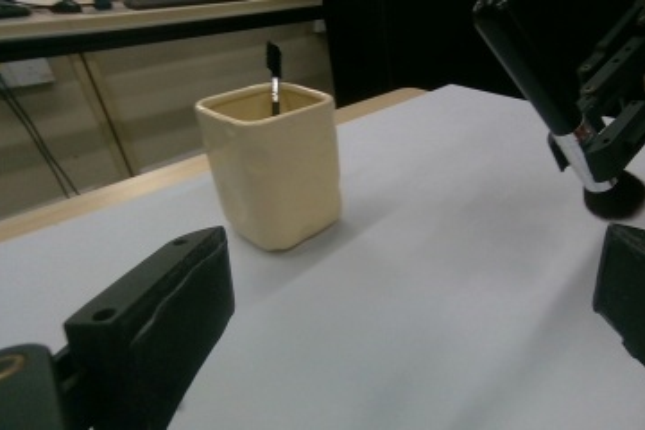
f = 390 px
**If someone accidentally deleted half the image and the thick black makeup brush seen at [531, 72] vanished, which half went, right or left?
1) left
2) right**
2) right

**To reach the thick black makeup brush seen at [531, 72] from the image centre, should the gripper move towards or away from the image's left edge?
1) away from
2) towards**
1) away from

